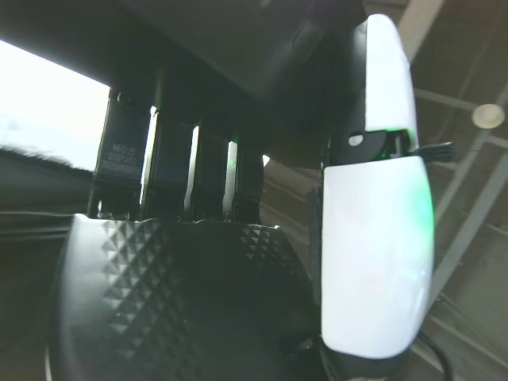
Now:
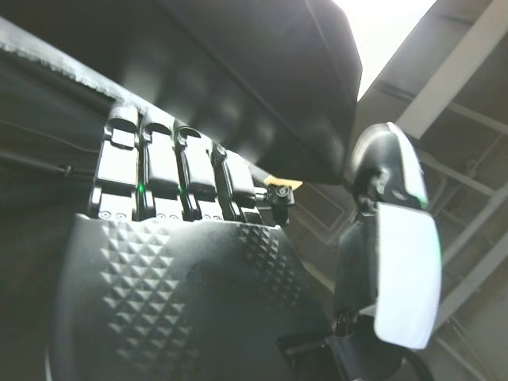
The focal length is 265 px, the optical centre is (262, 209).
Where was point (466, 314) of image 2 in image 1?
[454, 288]
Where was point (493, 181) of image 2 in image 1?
[454, 154]
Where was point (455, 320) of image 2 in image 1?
[444, 296]
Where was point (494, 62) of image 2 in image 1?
[433, 40]
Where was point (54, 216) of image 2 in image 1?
out of view
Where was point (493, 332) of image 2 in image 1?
[482, 301]
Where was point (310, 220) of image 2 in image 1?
[287, 223]
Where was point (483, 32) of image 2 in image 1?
[418, 12]
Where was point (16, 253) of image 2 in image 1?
out of view
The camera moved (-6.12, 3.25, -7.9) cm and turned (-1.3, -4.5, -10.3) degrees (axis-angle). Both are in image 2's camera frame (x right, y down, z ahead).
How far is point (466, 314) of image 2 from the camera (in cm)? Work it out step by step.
Match in image 1: (454, 288)
Lens distortion: too large to triangulate
Estimated depth ≈ 220.3 cm
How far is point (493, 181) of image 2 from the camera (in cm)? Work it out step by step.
Match in image 1: (454, 154)
Lens distortion: too large to triangulate
Estimated depth ≈ 193.6 cm
